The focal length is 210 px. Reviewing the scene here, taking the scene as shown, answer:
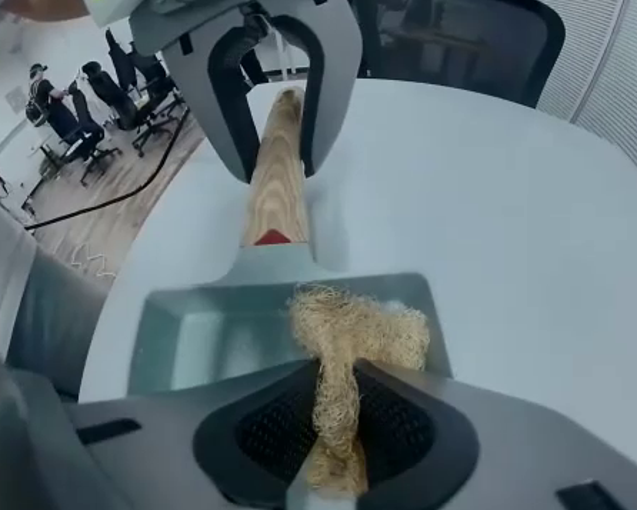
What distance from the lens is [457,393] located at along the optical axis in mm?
56

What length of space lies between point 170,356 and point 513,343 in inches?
8.46

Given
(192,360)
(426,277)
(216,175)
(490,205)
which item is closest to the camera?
(426,277)

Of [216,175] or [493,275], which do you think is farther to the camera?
[216,175]

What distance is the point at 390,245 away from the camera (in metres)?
0.152

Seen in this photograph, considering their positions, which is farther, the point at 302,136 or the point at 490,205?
the point at 490,205

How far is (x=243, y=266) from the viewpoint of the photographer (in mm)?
111

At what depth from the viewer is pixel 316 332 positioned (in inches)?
4.43

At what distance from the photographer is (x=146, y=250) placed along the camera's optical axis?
181 mm

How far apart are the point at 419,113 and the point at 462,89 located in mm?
275

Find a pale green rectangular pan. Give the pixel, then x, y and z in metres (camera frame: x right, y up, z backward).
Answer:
(192, 330), at (-0.083, -0.049, -0.130)

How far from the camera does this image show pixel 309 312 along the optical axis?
11.8cm

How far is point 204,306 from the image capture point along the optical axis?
0.122 meters

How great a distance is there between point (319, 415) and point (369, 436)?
0.025m

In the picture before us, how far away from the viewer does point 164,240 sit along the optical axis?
0.604 feet

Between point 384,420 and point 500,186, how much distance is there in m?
0.232

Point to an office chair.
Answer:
(456, 13)

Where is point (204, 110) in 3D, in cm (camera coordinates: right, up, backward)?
(-6.5, 8.0, -10.4)

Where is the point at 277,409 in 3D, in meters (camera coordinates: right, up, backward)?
(-0.015, -0.053, -0.066)
